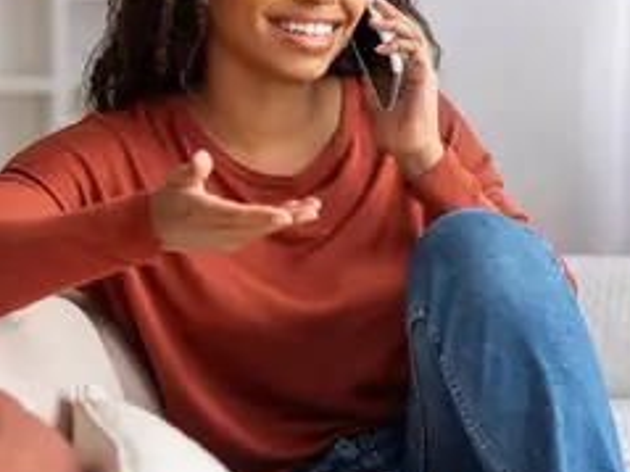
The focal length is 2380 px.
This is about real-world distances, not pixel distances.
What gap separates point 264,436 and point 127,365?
16 cm

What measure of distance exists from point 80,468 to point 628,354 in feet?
5.24

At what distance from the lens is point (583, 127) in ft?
14.0

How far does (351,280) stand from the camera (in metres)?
2.32

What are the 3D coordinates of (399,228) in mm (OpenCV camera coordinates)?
(84, -8, 2373)

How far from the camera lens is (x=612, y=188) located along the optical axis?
13.8 ft

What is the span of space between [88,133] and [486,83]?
6.76ft

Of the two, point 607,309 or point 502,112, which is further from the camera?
point 502,112

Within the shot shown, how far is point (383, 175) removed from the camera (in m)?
2.39

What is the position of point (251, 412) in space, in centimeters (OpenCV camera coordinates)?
(-6, 17, 231)

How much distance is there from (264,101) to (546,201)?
199cm

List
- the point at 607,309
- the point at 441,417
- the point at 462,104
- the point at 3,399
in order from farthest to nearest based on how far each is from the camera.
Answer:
the point at 462,104 > the point at 607,309 > the point at 441,417 > the point at 3,399

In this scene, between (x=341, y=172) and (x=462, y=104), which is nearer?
(x=341, y=172)

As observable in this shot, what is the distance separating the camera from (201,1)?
7.76ft

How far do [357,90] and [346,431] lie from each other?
367 millimetres

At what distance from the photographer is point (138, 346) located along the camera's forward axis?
2401 mm

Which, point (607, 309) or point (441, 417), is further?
point (607, 309)

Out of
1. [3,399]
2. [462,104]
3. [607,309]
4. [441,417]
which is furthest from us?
[462,104]

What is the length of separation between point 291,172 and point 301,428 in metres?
0.26

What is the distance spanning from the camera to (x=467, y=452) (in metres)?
2.12

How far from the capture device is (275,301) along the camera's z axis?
230 cm

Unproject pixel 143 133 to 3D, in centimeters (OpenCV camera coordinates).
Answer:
(-17, -10, 237)

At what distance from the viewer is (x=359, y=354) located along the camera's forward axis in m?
2.30
